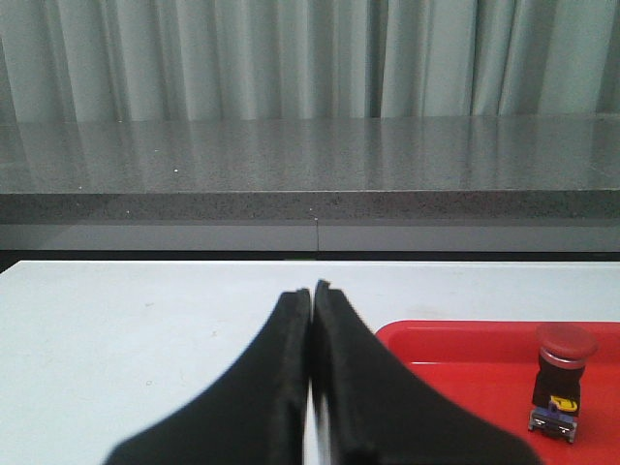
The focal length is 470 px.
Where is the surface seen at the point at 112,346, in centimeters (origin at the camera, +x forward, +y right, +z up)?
(47.3, -19.6, -13.4)

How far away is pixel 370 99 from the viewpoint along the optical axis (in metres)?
1.198

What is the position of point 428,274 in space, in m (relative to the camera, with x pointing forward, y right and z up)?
(0.596, 0.148, -0.080)

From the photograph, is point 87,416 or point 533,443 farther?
point 87,416

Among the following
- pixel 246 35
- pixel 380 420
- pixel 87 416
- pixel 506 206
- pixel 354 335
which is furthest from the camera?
pixel 246 35

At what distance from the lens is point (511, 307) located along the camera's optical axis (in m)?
0.517

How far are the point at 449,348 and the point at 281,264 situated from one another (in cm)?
26.8

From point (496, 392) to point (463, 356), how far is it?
4.2cm

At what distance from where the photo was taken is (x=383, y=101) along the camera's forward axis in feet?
3.895

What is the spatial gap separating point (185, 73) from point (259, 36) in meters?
0.205

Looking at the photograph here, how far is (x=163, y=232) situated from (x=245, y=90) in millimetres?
639

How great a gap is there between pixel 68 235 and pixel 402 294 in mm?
462

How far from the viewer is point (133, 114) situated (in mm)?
1219

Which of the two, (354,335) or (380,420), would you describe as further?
(354,335)

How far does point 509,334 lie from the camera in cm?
42.3

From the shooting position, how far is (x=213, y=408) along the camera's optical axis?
0.068 m

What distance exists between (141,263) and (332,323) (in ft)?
1.974

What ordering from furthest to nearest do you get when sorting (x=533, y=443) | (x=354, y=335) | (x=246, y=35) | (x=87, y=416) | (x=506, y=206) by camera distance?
1. (x=246, y=35)
2. (x=506, y=206)
3. (x=87, y=416)
4. (x=533, y=443)
5. (x=354, y=335)

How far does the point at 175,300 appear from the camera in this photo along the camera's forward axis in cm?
55.4

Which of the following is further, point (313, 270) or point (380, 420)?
point (313, 270)

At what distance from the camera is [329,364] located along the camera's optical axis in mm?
85

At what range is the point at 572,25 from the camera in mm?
1118

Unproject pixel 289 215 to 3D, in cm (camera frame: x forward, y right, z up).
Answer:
(62.9, -2.9, -0.6)
